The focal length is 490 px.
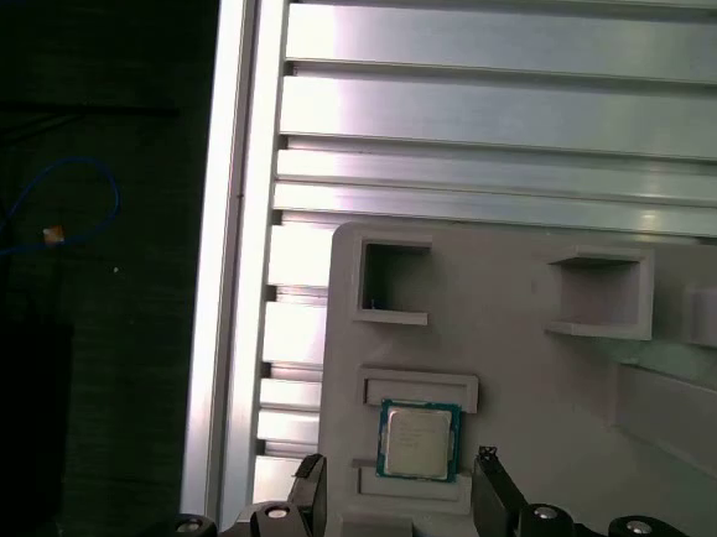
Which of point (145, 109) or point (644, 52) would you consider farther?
point (145, 109)

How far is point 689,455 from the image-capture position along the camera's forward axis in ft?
0.565

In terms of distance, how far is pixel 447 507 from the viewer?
22.5 centimetres

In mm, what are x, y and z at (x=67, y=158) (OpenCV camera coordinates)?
(-686, -259, 1173)

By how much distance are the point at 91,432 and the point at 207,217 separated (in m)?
1.087

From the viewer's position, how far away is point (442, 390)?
0.231 metres

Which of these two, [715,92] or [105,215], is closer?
[715,92]

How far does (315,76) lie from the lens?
26.5cm

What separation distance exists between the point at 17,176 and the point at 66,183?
4.66 inches

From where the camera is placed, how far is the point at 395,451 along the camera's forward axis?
22.6cm

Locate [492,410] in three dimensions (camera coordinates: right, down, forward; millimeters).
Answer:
(66, 70, 238)

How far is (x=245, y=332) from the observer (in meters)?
0.256

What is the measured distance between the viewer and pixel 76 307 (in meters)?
1.145

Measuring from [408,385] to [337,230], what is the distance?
0.278 feet

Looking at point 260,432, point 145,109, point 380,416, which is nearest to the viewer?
point 380,416

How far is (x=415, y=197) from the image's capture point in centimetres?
25.4

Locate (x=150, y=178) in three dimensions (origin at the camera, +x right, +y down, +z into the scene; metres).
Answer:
(-0.484, -0.209, 1.156)

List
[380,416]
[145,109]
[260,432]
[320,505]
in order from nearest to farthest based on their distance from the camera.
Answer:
[320,505]
[380,416]
[260,432]
[145,109]

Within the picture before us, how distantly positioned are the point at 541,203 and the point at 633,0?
0.118 m

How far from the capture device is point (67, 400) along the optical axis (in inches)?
44.36

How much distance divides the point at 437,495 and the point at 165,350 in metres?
1.019

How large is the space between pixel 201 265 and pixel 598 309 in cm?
20.3

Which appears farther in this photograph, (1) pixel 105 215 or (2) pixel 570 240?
(1) pixel 105 215
